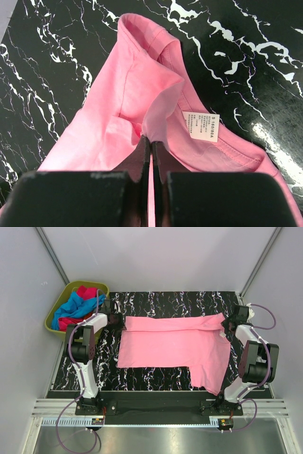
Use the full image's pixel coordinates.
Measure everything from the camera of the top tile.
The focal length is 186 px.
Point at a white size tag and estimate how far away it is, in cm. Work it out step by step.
Position in the image: (207, 126)
Endpoints: (186, 125), (218, 128)
Apparent span = √((218 - 186)² + (128 - 125)²) = 32 px
Actual span ≈ 3.4 cm
Depth = focal length × actual span / apparent span = 186 × 3.4 / 32 = 19.8 cm
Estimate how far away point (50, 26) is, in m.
0.299
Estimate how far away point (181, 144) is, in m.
0.217
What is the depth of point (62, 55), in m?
0.297
